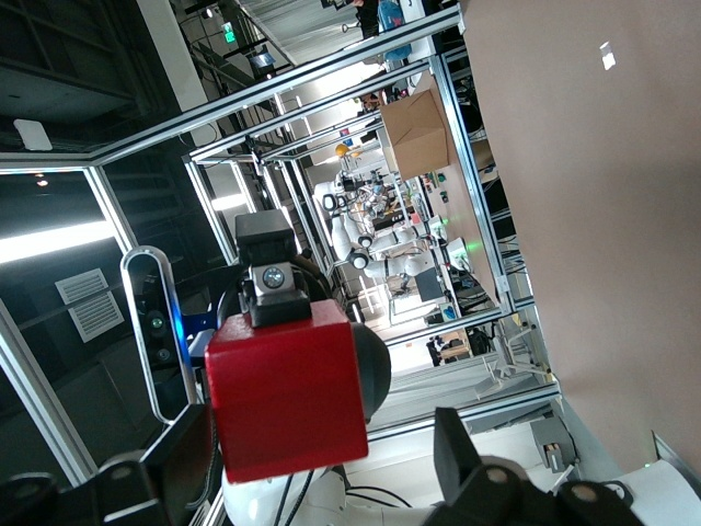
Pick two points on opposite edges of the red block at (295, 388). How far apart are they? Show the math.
True size ≈ 5.2 cm
Endpoints: (212, 403), (357, 378)
Size in the image = √((357 - 212)² + (403 - 378)²) = 147 px
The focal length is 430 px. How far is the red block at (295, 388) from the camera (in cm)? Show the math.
Distance from the camera = focal length · true size / size in the image = 430 · 5.2 / 147 = 15.2 cm
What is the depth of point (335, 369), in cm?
15.3
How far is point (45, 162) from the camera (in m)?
1.137
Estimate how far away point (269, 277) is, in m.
0.187
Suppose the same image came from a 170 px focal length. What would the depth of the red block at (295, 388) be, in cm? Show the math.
Distance from the camera = focal length · true size / size in the image = 170 · 5.2 / 147 = 6.0 cm
